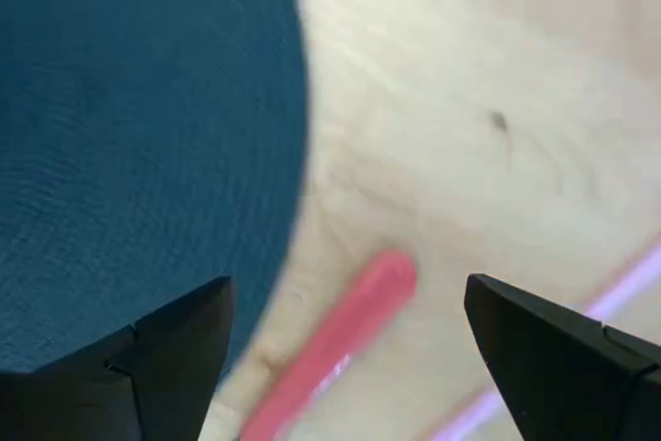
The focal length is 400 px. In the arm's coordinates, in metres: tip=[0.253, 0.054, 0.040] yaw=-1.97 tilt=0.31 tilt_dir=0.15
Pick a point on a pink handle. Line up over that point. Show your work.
Pink handle: pixel (380, 293)
Spot straight below the gripper: (357, 258)
Gap right in the picture ~ 0.009 m
Gap up in the picture ~ -0.014 m
Picture right, in the arm's axes = (cos(yaw), sin(yaw)) = (cos(-1.97), sin(-1.97)) = (-0.389, -0.921)
Picture up, in the arm's axes = (-sin(yaw), cos(yaw)) = (0.921, -0.389)
Move = gap right * picture right + gap up * picture up = 0.009 * (-0.389, -0.921) + (-0.014) * (0.921, -0.389) = (-0.016, -0.003) m
New position = tip + move = (0.253, 0.054) + (-0.016, -0.003) = (0.237, 0.051) m
Length of the move = sqrt((-0.016)**2 + (-0.003)**2) = 0.016 m
Lined up already (within 0.02 m)? 0.016 < 0.02, so yes
